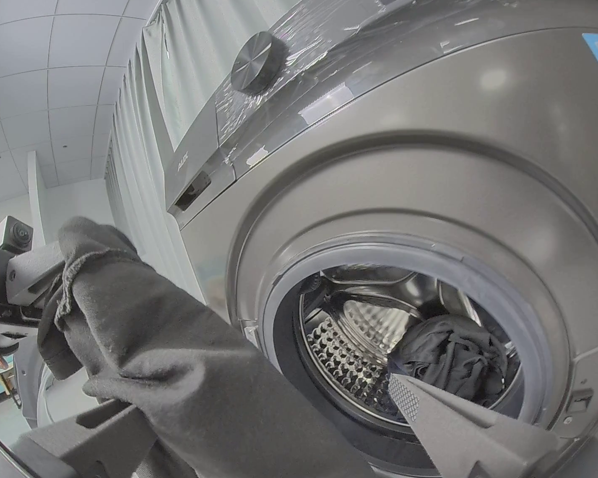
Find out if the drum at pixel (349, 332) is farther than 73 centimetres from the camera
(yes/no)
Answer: No.
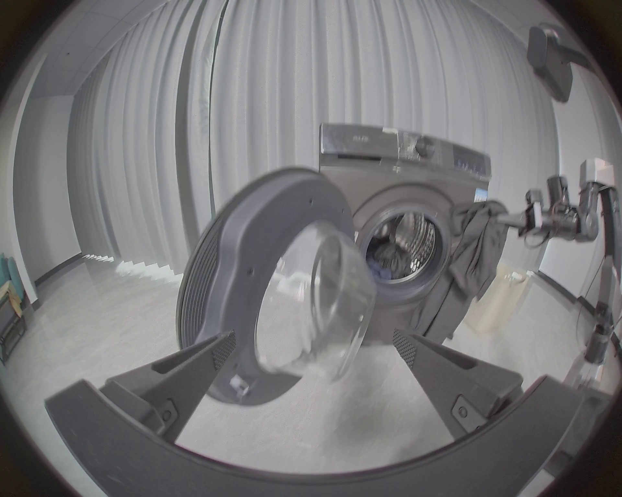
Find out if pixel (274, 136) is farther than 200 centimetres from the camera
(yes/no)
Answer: No.
